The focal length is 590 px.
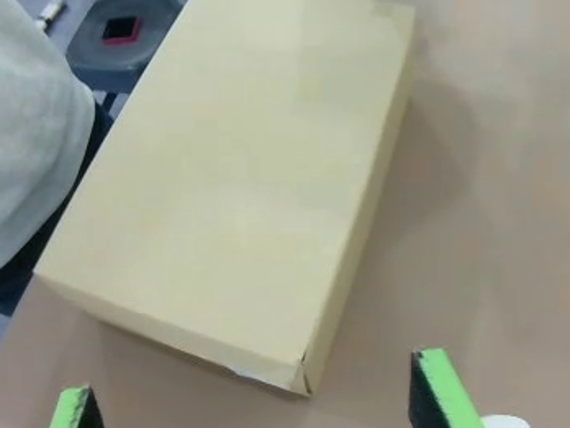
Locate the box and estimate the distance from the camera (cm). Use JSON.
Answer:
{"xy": [239, 163], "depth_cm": 45.1}

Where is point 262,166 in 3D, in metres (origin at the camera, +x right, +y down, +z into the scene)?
(-0.016, -0.036, 0.447)

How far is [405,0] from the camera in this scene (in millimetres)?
676

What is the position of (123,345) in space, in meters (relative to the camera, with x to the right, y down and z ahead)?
(-0.145, 0.120, 0.519)

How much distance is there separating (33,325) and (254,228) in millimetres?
263

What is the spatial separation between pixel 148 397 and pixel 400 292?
23.9cm

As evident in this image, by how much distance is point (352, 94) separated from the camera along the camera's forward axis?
472 millimetres

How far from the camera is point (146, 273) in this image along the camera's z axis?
0.414m

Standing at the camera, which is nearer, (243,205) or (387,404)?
(243,205)

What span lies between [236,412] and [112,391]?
114 millimetres

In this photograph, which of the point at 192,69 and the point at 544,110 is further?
the point at 544,110

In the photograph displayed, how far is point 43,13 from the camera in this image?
2008 millimetres

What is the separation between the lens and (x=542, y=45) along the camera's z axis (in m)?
0.631

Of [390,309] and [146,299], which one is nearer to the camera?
[146,299]

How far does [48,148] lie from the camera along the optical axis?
2.125ft

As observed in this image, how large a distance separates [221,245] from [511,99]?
0.369m

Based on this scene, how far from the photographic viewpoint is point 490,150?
0.574 meters

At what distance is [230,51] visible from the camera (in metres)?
0.505
